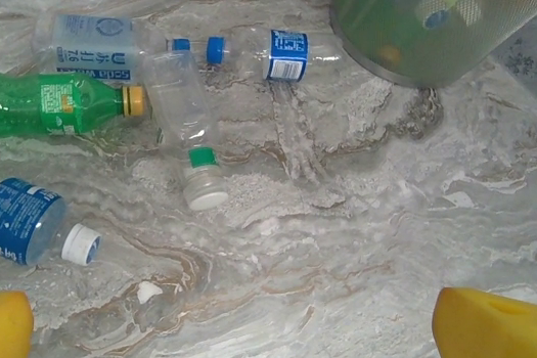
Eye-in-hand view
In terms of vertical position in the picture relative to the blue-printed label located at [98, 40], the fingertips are further down.
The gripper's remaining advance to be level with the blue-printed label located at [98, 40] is 350 mm.
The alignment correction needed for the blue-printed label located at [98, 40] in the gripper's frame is 134 mm to the left and 8 mm up.
